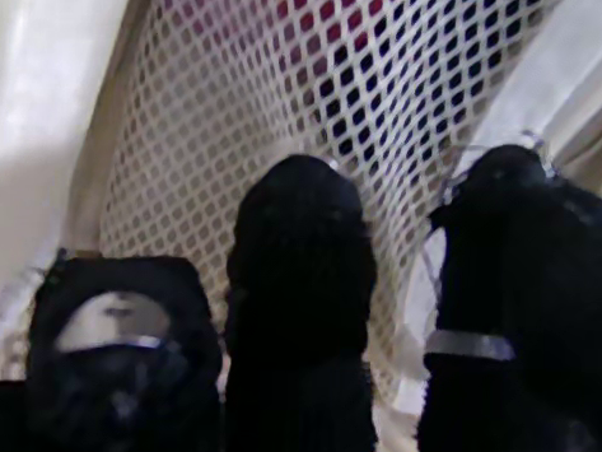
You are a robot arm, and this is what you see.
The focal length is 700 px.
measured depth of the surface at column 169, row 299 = 7.8 cm.
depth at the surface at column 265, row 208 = 9.8 cm.
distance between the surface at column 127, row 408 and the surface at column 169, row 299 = 1.3 cm.
